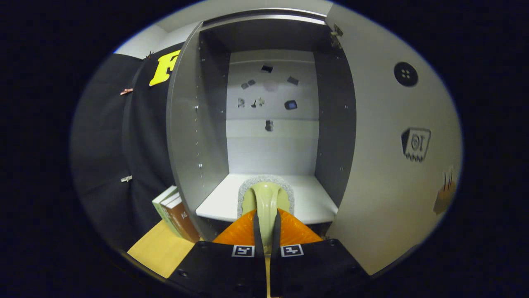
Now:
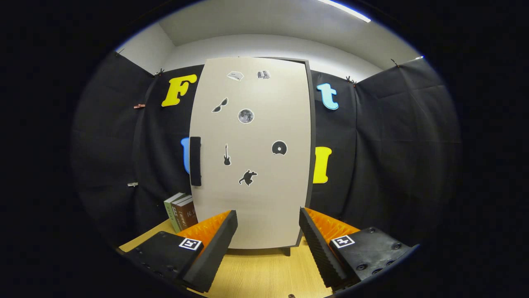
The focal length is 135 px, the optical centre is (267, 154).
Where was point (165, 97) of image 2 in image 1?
[153, 76]
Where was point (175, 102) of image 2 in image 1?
[163, 78]
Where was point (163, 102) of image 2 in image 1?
[151, 81]
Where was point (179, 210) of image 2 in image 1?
[171, 212]
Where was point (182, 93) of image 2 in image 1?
[171, 68]
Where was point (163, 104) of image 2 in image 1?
[150, 83]
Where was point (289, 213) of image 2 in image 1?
hidden
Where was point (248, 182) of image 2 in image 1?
moved
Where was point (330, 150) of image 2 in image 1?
hidden
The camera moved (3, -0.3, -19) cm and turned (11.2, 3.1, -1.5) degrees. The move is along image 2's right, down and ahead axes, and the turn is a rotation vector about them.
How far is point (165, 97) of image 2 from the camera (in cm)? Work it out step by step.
Same point in image 1: (153, 76)
Lens distortion: too large to triangulate
Depth by eye ≈ 74.8 cm
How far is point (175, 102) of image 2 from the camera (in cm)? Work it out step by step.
Same point in image 1: (163, 78)
Lens distortion: too large to triangulate
Depth by eye ≈ 76.6 cm
